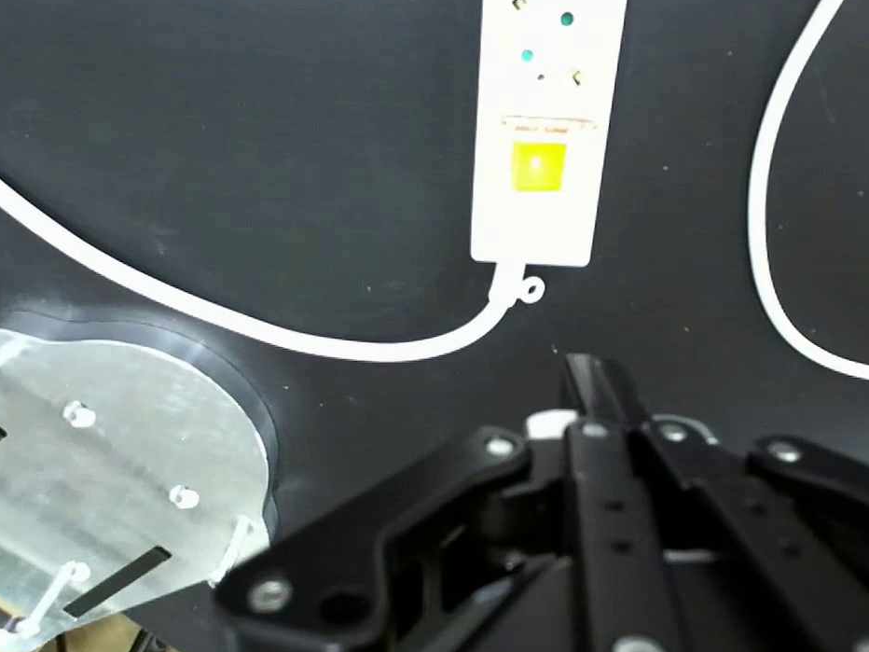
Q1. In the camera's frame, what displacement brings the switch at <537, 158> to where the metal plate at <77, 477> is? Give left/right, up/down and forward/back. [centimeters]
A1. 24.2 to the left, 14.8 down, 11.2 forward

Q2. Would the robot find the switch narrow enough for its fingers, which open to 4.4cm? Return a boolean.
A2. True

